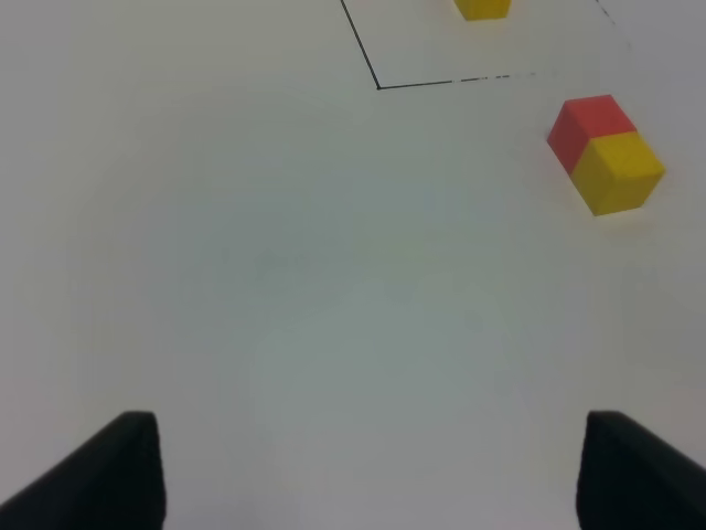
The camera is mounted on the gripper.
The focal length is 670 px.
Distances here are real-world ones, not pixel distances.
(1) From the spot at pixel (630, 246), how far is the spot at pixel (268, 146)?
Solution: Just about 25.7 cm.
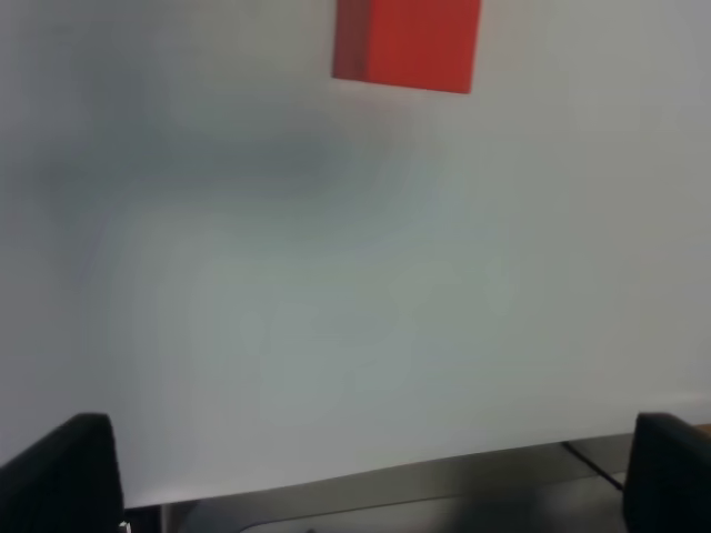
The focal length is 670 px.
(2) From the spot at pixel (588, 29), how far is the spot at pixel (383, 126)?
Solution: Just about 9.7 cm.
